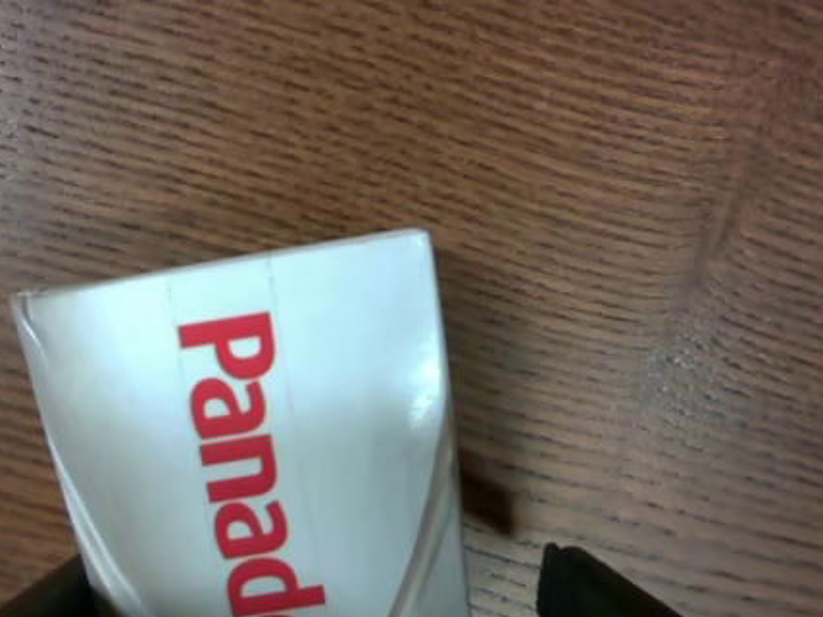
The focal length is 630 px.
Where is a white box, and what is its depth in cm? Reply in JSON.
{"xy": [243, 377], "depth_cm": 6.7}
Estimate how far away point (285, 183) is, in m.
0.094
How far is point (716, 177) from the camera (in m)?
0.097
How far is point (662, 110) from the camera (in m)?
0.094
